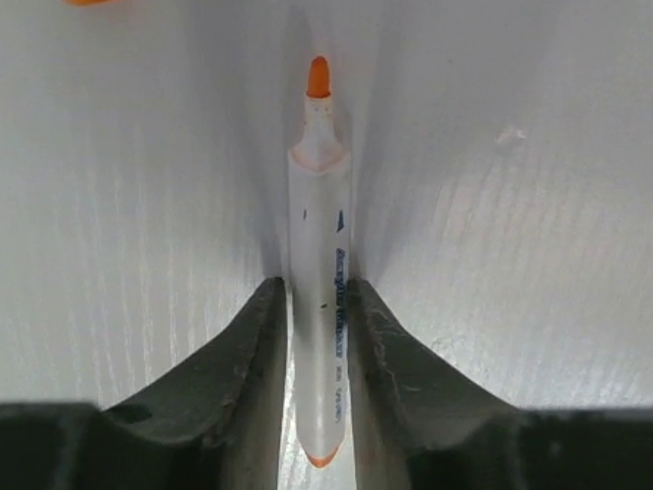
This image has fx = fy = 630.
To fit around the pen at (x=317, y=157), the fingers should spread 1.3 centimeters.
